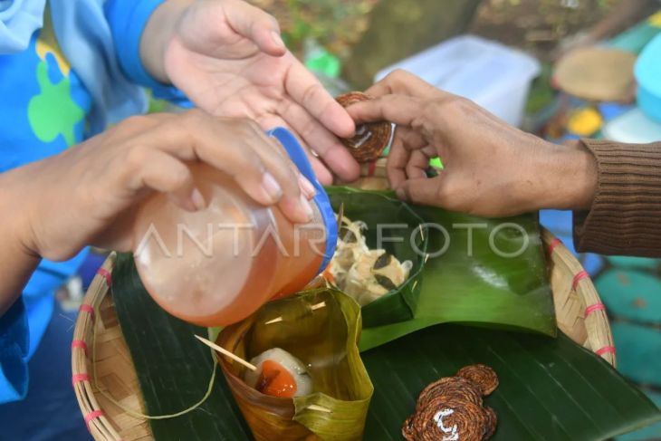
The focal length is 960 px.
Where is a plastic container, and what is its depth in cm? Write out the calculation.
Position in the image: (230, 248)
Opposite edges: (138, 272), (335, 221)
Size in pixels = √((335 − 138)² + (272 − 221)²) = 203 px
Actual size ≈ 11.9 cm
Depth = focal length × actual size / size in pixels = 960 × 11.9 / 203 = 56.3 cm
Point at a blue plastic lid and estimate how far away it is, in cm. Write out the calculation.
Position in the image: (312, 177)
Opposite edges: (285, 129), (334, 252)
Size in pixels = √((334 − 285)² + (252 − 129)²) = 132 px
Actual size ≈ 8.6 cm
Depth = focal length × actual size / size in pixels = 960 × 8.6 / 132 = 62.5 cm
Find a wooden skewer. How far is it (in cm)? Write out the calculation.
Position in the image: (226, 352)
Opposite edges: (195, 336), (256, 369)
Size in pixels = √((256 − 195)² + (369 − 336)²) = 69 px
Actual size ≈ 4.6 cm
Depth = focal length × actual size / size in pixels = 960 × 4.6 / 69 = 64.0 cm
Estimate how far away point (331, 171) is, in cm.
80.6
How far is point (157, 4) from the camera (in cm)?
87.0
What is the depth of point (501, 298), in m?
0.720
